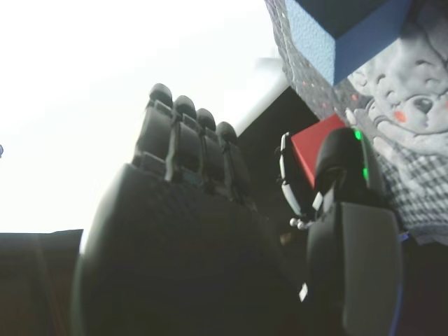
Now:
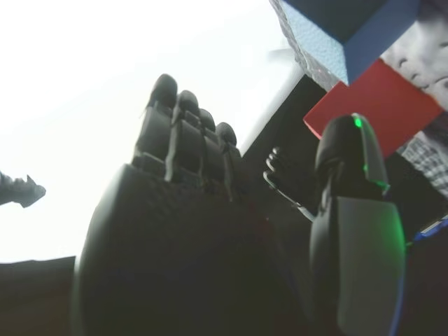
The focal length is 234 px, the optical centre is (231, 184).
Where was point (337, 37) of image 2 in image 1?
[331, 32]
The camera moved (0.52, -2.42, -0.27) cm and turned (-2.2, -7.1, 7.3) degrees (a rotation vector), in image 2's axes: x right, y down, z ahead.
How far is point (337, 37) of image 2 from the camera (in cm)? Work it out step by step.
In image 1: (331, 32)
Lens distortion: small
With the camera's turn undone = (331, 32) rotated by (2.2, 7.1, -7.3) degrees = (348, -5)
Shift in y = -5 − 37 = -42 px
Pixels from centre = -5 − 184 = -189 px
Depth = (focal length × move down − pixels from centre × move ahead) ÷ shift = (234 × (-2.42) − (-189) × (-0.27)) ÷ (-42) = (-566.28 − 51.03) ÷ (-42) = -617.31 ÷ (-42) = 14.7 cm
